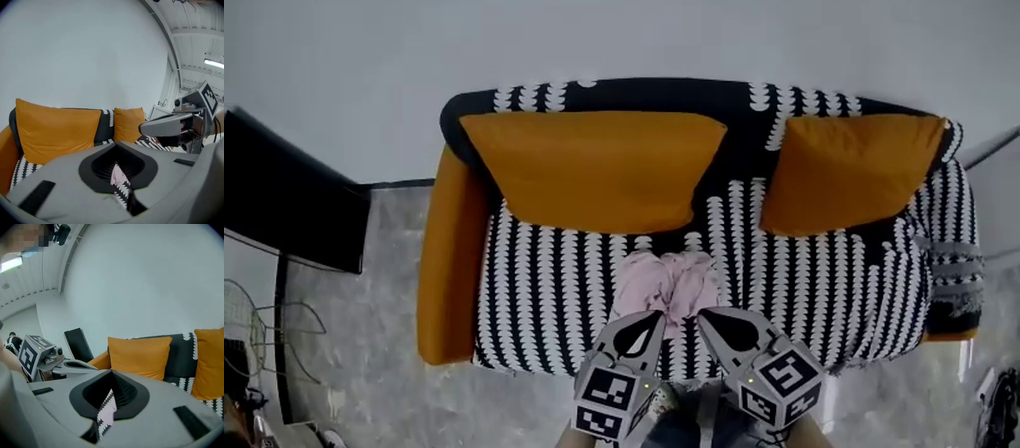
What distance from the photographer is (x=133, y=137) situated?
55.6 centimetres

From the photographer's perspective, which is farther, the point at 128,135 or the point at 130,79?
the point at 130,79

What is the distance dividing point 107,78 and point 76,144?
0.57 metres

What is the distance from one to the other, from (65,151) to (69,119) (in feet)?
0.59

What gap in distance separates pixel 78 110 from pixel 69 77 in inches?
11.17

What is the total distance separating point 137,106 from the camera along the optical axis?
0.94 meters

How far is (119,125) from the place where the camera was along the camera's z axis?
1.726ft

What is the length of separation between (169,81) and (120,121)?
309.3cm

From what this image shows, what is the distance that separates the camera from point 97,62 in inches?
18.56

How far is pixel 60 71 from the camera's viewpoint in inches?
14.16

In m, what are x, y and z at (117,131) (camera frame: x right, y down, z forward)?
(0.042, 0.161, 0.533)

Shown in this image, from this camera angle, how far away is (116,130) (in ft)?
1.76

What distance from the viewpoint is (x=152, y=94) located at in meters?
1.12

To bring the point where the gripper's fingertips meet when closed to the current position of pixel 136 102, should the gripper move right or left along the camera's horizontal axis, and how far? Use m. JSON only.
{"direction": "right", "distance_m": 0.333}

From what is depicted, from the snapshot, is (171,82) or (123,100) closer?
(123,100)

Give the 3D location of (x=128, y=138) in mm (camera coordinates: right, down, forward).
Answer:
(139, 226, 532)

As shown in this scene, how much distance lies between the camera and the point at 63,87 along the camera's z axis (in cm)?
41.1

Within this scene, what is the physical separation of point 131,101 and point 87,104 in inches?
21.34

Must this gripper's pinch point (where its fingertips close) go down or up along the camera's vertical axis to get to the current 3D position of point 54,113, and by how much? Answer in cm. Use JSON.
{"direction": "up", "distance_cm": 4.2}

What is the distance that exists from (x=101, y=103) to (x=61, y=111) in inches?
14.40

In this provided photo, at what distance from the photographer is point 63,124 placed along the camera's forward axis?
287 millimetres

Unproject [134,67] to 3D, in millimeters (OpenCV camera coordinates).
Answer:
(273, -533, 686)

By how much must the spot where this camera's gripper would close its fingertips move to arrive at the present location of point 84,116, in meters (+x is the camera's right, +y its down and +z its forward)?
(-0.169, -0.026, 0.255)

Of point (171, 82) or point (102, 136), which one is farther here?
point (171, 82)

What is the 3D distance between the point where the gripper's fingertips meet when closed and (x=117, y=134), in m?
0.44

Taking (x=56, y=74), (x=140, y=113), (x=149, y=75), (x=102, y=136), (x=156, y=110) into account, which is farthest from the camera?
(x=156, y=110)

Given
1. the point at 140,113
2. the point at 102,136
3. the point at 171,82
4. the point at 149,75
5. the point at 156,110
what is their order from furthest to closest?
the point at 171,82 > the point at 156,110 > the point at 149,75 > the point at 140,113 > the point at 102,136
